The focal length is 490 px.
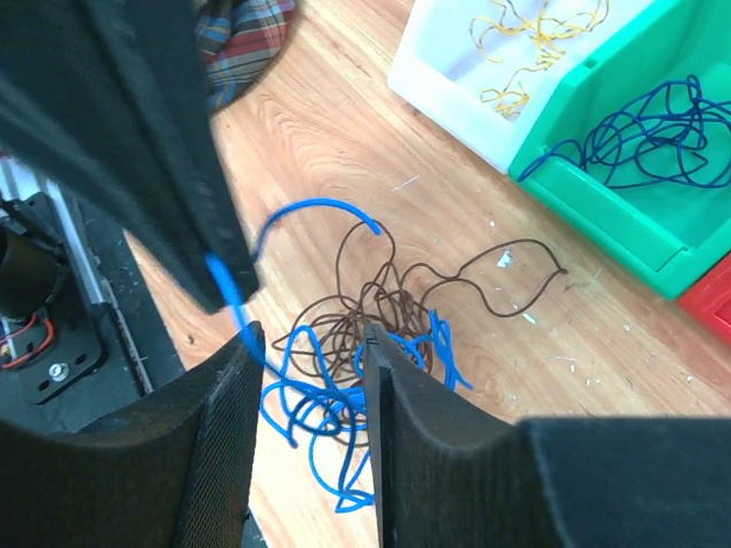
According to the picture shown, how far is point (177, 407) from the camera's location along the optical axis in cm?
8.2

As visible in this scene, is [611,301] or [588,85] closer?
[588,85]

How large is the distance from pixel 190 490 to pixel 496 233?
0.296 metres

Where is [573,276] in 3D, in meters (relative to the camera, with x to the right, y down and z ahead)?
(0.131, 0.002, 0.317)

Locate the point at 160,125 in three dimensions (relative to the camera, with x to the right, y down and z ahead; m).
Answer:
(-0.035, -0.026, 0.082)

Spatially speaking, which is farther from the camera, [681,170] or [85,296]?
[85,296]

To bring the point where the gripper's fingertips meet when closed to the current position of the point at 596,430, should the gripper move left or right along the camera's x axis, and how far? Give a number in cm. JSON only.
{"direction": "right", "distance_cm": 3.2}

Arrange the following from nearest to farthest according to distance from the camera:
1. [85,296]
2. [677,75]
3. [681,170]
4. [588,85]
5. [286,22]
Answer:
1. [588,85]
2. [681,170]
3. [677,75]
4. [85,296]
5. [286,22]

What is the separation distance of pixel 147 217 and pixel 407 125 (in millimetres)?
329

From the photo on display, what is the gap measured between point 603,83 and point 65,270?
416mm

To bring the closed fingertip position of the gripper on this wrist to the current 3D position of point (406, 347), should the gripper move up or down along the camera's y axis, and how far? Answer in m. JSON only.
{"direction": "down", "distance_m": 0.029}

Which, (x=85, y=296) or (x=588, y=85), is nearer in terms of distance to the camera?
(x=588, y=85)

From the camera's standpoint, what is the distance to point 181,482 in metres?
0.068

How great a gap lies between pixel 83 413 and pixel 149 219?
335 millimetres

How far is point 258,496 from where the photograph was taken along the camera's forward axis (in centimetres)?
30.5

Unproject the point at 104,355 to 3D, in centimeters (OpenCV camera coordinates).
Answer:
(-20.2, 6.3, 36.6)

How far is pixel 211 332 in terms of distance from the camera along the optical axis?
0.356 m

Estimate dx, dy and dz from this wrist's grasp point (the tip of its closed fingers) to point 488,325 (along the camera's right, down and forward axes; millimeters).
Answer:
(93, 14, 168)

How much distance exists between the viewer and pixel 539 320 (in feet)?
1.021

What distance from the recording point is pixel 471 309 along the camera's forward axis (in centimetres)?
32.2

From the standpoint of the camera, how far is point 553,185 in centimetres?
30.2

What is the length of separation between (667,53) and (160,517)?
376mm

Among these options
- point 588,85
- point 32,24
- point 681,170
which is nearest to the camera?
point 32,24

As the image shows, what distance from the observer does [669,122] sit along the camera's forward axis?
0.338 meters

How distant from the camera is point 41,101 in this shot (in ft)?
0.226

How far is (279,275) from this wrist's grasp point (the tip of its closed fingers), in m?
0.221

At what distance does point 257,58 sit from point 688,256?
0.365 m
